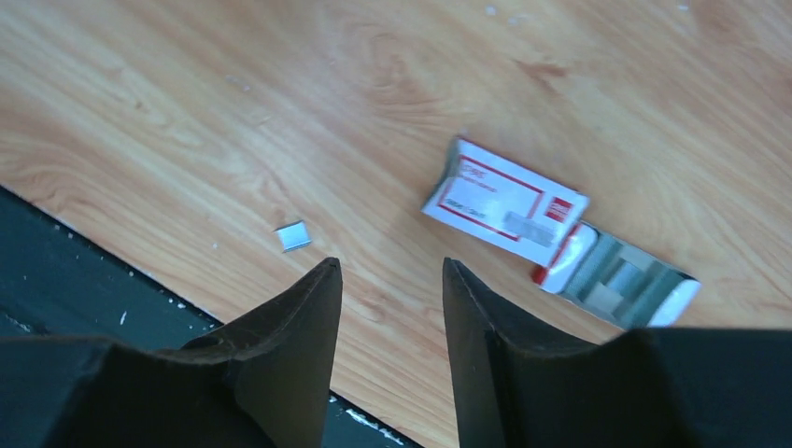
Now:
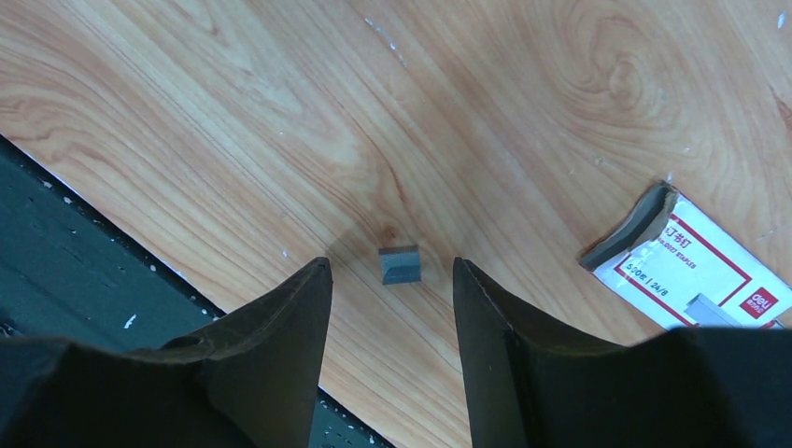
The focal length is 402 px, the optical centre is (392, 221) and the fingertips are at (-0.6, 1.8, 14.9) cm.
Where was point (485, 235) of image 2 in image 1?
[347, 203]
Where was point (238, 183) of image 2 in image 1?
[173, 201]
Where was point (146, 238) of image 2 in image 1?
[123, 253]
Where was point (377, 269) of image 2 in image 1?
[278, 243]
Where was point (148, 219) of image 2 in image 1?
[122, 239]
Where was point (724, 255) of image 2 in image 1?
[514, 177]
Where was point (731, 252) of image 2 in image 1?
[518, 174]
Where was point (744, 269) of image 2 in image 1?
[535, 185]
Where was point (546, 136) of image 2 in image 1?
[364, 123]
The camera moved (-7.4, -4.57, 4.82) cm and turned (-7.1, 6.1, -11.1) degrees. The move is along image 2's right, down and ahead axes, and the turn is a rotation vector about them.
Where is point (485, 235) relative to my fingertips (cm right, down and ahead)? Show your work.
Match in image 1: (347, 203)
Lens distortion: small
Corrected for the turn = (347, 203) rotated by (7.1, -6.1, 11.1) degrees = (312, 139)
Parallax in x = 312 - 485 = -173 px
Pixels from centre = 312 - 392 = -80 px
Depth = (focal length * move right - pixels from centre * move ahead) / parallax = (402 * (-7.4) - (-80) * 4.82) / (-173) = (-2974.8 - (-385.6)) / (-173) = -2589.2 / (-173) = 15.0 cm
Right of the camera = (x - centre x) * depth / focal length = (485 - 392) * 15.0 / 402 = 3.5 cm
Down from the camera = (y - centre y) * depth / focal length = (235 - 221) * 15.0 / 402 = 0.5 cm
From the fingertips = (right, down, depth) - fingertips = (3.5, 0.5, 15.0) - (-0.6, 1.8, 14.9) = (4.1, -1.3, 0.1) cm
If I closed now, would that point be between the fingertips? maybe
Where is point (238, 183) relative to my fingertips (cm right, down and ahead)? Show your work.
Match in image 1: (173, 201)
Lens distortion: small
Corrected for the turn = (173, 201) rotated by (7.1, -6.1, 11.1) degrees = (122, 97)
Parallax in x = 122 - 238 = -116 px
Pixels from centre = 122 - 392 = -270 px
Depth = (focal length * move right - pixels from centre * move ahead) / parallax = (402 * (-7.4) - (-270) * 4.82) / (-116) = (-2974.8 - (-1301.4)) / (-116) = -1673.4 / (-116) = 14.4 cm
Right of the camera = (x - centre x) * depth / focal length = (238 - 392) * 14.4 / 402 = -5.5 cm
Down from the camera = (y - centre y) * depth / focal length = (183 - 221) * 14.4 / 402 = -1.4 cm
From the fingertips = (right, down, depth) - fingertips = (-5.5, -1.4, 14.4) - (-0.6, 1.8, 14.9) = (-4.9, -3.2, -0.5) cm
If I closed now, would that point be between the fingertips? no
